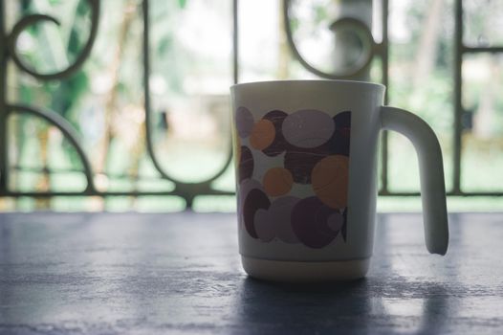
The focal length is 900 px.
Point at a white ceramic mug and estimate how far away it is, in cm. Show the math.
Location: (320, 176)
Edge pixels: (313, 279), (328, 80)
Size in pixels = √((328 − 313)² + (279 − 80)²) = 200 px
Physical size ≈ 10.3 cm
Depth = focal length × physical size / size in pixels = 900 × 10.3 / 200 = 46.4 cm
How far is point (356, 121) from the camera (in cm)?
46.6
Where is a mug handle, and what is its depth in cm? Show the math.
Location: (425, 171)
Edge pixels: (404, 110), (444, 254)
Size in pixels = √((444 − 404)² + (254 − 110)²) = 149 px
Physical size ≈ 7.8 cm
Depth = focal length × physical size / size in pixels = 900 × 7.8 / 149 = 47.1 cm
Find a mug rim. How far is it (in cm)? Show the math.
Location: (308, 81)
Edge pixels: (229, 87), (381, 83)
Size in pixels = √((381 − 229)² + (87 − 83)²) = 152 px
Physical size ≈ 7.8 cm
Depth = focal length × physical size / size in pixels = 900 × 7.8 / 152 = 46.2 cm
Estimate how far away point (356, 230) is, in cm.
46.8
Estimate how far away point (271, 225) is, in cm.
46.6
